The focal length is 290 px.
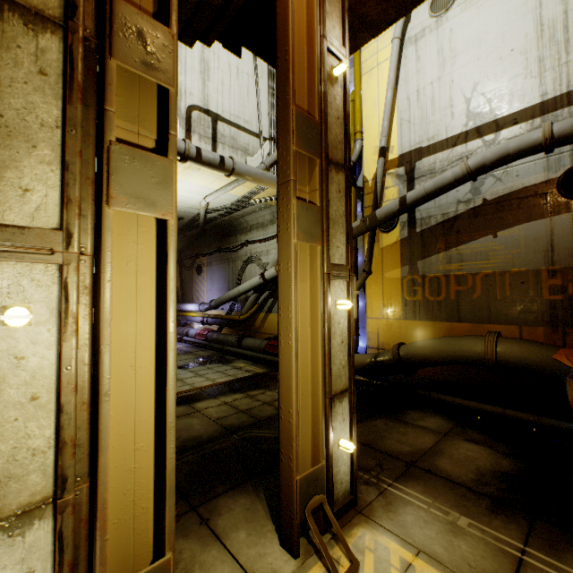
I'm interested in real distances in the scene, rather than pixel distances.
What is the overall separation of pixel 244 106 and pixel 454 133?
6.77 m

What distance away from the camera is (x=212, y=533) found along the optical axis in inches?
130

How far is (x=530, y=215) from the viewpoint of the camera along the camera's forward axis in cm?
707

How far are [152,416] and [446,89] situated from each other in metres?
11.0

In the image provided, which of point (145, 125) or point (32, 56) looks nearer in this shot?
point (32, 56)

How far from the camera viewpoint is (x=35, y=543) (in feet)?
5.54

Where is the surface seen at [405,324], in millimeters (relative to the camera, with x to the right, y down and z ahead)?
(3859, 1238, 9320)

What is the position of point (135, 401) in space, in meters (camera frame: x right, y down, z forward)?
(-1.14, 0.87, 2.16)

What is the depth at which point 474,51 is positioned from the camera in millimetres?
8031

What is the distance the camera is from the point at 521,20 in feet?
23.9

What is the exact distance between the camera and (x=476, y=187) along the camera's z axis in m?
7.92

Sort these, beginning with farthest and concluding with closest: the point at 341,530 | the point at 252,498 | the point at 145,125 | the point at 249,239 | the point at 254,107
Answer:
the point at 249,239 → the point at 254,107 → the point at 252,498 → the point at 341,530 → the point at 145,125

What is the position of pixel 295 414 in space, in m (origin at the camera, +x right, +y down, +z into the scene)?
(0.09, 1.36, 3.03)

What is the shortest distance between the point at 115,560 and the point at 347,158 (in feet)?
15.1

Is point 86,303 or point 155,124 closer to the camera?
point 86,303

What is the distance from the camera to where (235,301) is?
658 inches

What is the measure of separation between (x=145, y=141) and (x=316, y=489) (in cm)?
381

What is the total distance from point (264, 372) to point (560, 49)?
11.9 metres

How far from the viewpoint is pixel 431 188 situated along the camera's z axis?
300 inches

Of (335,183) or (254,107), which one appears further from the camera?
(254,107)

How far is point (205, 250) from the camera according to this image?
776 inches

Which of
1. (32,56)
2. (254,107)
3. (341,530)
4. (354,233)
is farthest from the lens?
(254,107)

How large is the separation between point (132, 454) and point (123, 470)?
0.11 metres
